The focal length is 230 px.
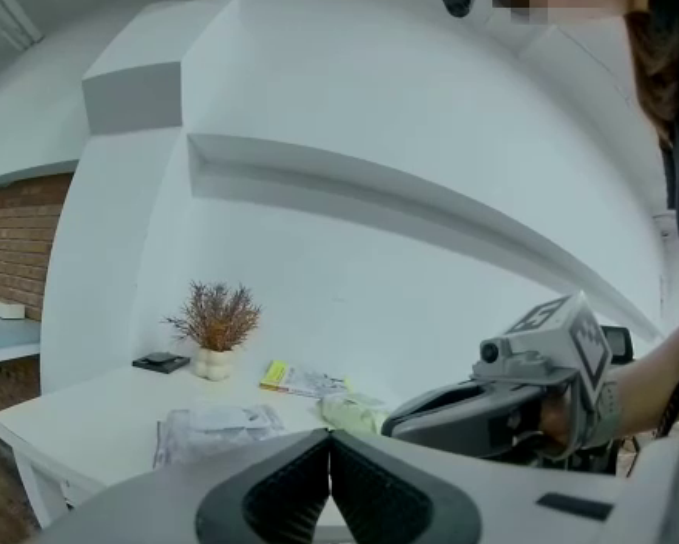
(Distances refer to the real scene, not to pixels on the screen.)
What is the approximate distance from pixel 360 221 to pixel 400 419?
0.773m

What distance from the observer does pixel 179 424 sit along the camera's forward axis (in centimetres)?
19.6

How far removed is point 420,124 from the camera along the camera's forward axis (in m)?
0.774

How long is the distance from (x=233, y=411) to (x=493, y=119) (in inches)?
52.10

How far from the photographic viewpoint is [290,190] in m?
0.821

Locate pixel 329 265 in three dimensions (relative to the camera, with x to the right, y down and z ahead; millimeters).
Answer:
(-34, -25, 807)

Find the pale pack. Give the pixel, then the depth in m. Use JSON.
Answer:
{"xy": [213, 428], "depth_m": 0.204}

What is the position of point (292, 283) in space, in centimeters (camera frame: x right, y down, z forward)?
(-15.9, 3.7, 77.7)

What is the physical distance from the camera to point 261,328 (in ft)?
2.424

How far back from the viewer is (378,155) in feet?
2.389

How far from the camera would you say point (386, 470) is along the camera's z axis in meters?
0.058

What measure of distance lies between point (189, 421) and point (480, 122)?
1.270 metres

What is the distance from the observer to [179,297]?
70.4 centimetres

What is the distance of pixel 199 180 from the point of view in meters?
0.772

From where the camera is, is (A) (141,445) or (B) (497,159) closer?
(A) (141,445)

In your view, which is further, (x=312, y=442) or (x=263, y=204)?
(x=263, y=204)

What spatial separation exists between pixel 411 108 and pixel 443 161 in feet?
0.752

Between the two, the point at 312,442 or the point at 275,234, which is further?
the point at 275,234
